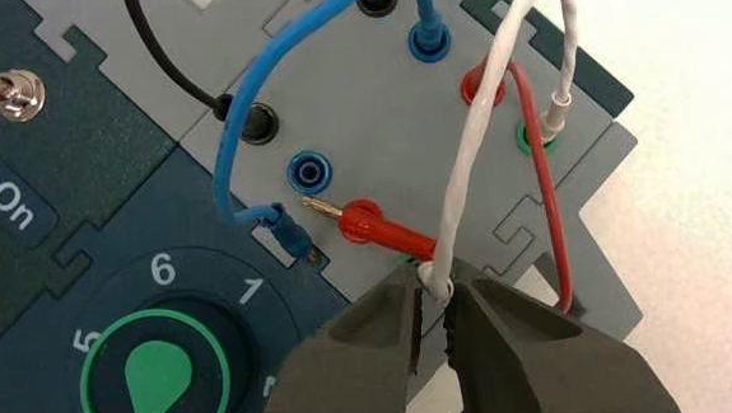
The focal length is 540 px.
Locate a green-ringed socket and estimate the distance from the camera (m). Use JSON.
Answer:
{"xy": [525, 142], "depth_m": 0.165}

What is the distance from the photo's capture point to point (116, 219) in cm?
17.8

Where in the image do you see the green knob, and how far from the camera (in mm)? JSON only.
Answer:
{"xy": [159, 384], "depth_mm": 154}

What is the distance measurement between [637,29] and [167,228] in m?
0.23

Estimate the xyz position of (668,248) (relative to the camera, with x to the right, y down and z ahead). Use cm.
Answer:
(14.2, 2.0, 24.5)

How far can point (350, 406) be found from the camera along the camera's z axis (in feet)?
0.24

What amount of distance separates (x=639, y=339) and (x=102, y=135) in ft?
0.78

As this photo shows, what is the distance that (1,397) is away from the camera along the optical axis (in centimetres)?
17.9

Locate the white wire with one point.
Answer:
(474, 141)

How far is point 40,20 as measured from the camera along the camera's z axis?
0.597 feet

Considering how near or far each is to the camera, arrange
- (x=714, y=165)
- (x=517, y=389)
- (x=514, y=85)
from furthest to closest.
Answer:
(x=714, y=165)
(x=514, y=85)
(x=517, y=389)

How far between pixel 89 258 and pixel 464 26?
14.1 cm

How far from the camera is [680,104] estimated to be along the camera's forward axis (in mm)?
246

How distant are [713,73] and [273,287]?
22.6cm

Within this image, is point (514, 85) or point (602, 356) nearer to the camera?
point (602, 356)

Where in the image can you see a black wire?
[140, 22]

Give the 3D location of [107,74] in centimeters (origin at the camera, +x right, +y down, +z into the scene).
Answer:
(-8.4, -4.3, 18.0)

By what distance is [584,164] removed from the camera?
166mm

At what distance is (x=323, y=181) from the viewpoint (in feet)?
0.56

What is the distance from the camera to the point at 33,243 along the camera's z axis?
18.0 centimetres

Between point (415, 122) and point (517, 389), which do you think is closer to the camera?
point (517, 389)
